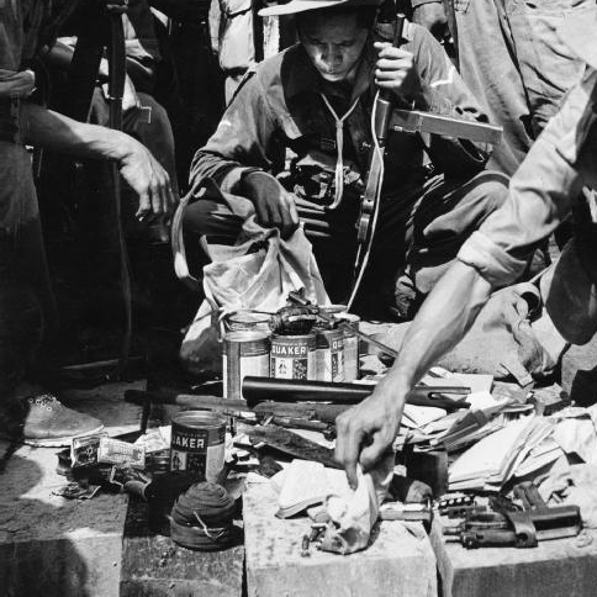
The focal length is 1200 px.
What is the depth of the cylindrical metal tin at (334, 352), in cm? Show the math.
Edges: (333, 329), (333, 382)
True size ≈ 17.9 cm
Size in pixels = 382 - 329 = 53 px
Depth = focal length * true size / size in pixels = 1200 * 17.9 / 53 = 405.3 cm
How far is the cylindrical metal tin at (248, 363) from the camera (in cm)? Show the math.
Edges: (242, 330), (242, 400)
True size ≈ 23.1 cm
Size in pixels = 400 - 330 = 70 px
Depth = focal length * true size / size in pixels = 1200 * 23.1 / 70 = 396.0 cm
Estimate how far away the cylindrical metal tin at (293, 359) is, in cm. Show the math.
Edges: (270, 357), (317, 357)
True size ≈ 15.4 cm
Size in pixels = 317 - 270 = 47 px
Depth = focal length * true size / size in pixels = 1200 * 15.4 / 47 = 393.2 cm
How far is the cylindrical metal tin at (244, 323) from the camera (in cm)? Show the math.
Edges: (222, 322), (270, 321)
True size ≈ 16.7 cm
Size in pixels = sqrt((270 - 222)^2 + (322 - 321)^2) = 48 px
Depth = focal length * true size / size in pixels = 1200 * 16.7 / 48 = 417.5 cm
